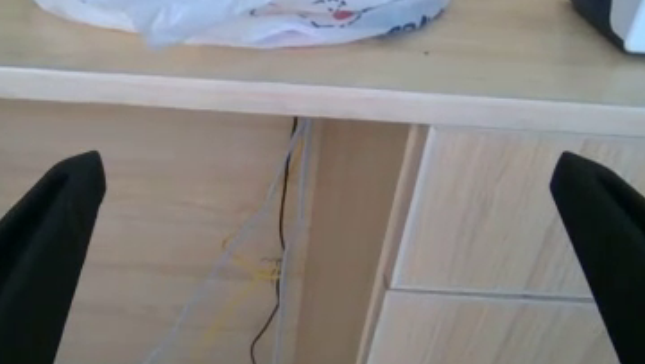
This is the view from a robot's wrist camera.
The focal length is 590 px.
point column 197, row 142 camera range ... 87.0 cm
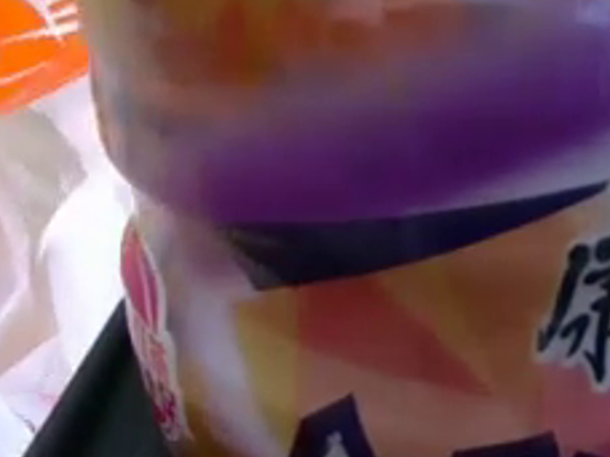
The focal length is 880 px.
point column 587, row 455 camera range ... 6.7 cm
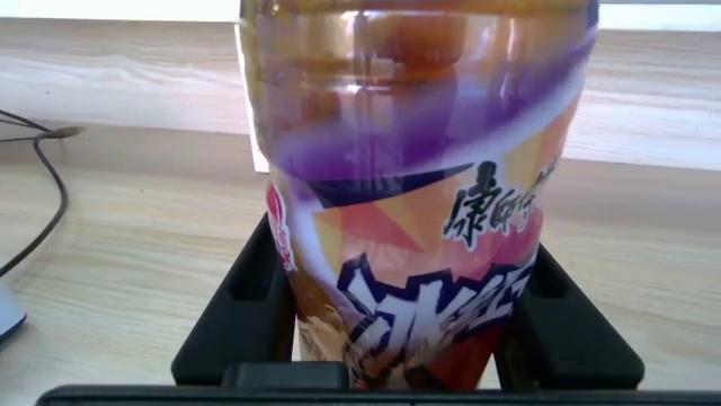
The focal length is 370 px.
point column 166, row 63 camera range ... 48.8 cm
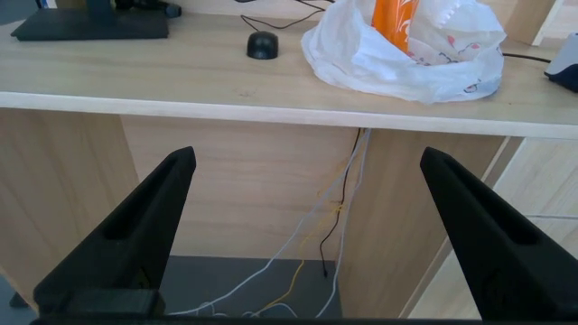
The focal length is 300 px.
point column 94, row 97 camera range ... 32.4 cm
